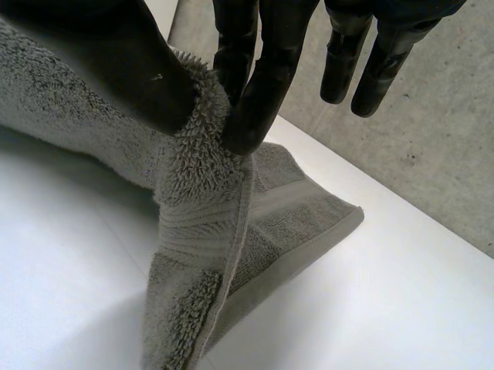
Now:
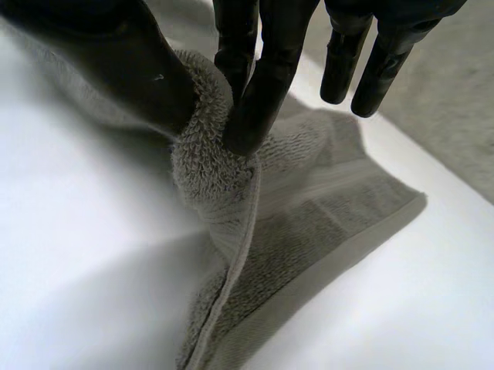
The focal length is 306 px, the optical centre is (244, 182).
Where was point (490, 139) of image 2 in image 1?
[409, 152]
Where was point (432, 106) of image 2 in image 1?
[357, 126]
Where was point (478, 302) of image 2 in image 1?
[418, 308]
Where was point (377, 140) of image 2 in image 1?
[311, 162]
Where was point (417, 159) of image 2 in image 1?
[351, 176]
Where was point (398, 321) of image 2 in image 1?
[347, 342]
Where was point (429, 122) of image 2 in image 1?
[357, 141]
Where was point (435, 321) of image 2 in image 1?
[382, 335]
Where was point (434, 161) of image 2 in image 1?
[367, 176]
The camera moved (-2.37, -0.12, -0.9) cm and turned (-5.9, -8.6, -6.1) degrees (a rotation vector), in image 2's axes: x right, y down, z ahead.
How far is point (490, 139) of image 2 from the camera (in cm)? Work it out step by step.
Same point in image 1: (409, 152)
Lens distortion: small
With the camera's turn undone = (409, 152) rotated by (5.9, 8.6, 6.1) degrees = (481, 138)
Shift in x = 481 - 490 = -9 px, too small to triangulate
Depth by eye ~ 53.1 cm
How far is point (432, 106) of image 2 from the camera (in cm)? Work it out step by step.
Same point in image 1: (357, 126)
Lens distortion: small
With the camera's turn undone = (357, 126) rotated by (5.9, 8.6, 6.1) degrees = (424, 104)
Shift in x = 424 - 432 = -8 px, too small to triangulate
Depth by eye ~ 59.0 cm
